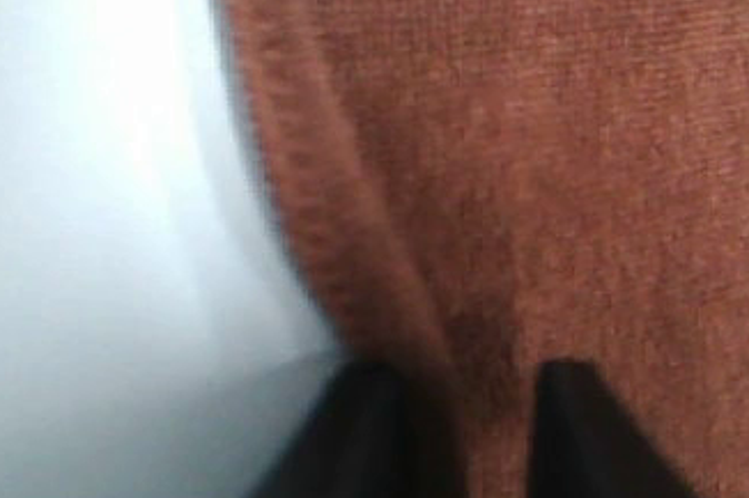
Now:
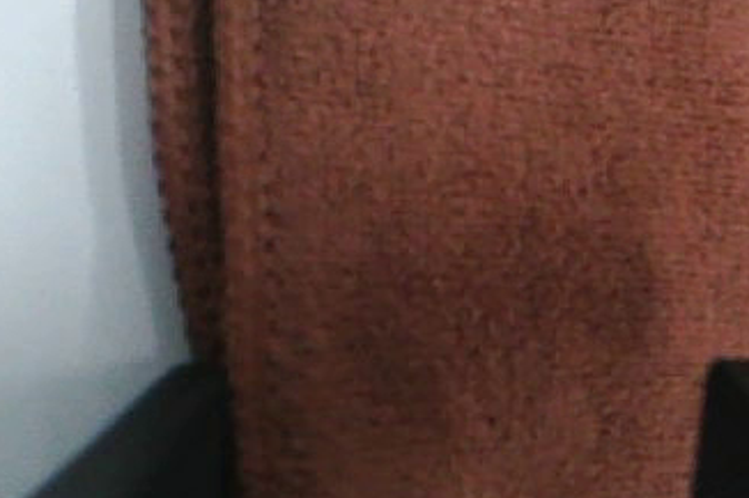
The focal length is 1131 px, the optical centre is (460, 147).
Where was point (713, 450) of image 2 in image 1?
on the gripper
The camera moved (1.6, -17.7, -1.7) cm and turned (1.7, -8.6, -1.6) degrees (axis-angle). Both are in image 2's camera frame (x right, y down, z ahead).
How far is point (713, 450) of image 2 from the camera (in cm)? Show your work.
In image 1: it moves with the camera, so can't triangulate
Depth by eye ≈ 11.8 cm
